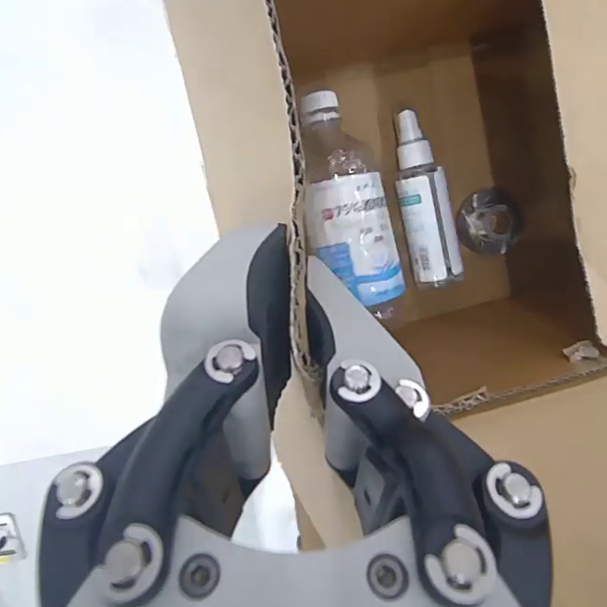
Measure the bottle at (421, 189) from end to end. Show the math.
True size ~ 14.1 cm
Edges: (405, 109), (441, 285)
Size in pixels = sqrt((441 - 405)**2 + (285 - 109)**2) = 180 px
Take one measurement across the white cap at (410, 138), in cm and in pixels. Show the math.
True size ~ 4.7 cm
Edges: (404, 109), (417, 166)
Size in pixels = sqrt((417 - 404)**2 + (166 - 109)**2) = 58 px
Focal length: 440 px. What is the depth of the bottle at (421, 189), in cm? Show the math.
Distance = focal length * true size / size in pixels = 440 * 14.1 / 180 = 34.5 cm
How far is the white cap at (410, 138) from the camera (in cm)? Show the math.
Distance = focal length * true size / size in pixels = 440 * 4.7 / 58 = 35.7 cm
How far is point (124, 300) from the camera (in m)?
0.353
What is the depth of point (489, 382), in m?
0.245
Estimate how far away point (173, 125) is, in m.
0.343
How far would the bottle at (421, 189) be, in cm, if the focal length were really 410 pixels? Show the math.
Distance = focal length * true size / size in pixels = 410 * 14.1 / 180 = 32.1 cm
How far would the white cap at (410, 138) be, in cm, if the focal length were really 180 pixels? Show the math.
Distance = focal length * true size / size in pixels = 180 * 4.7 / 58 = 14.6 cm
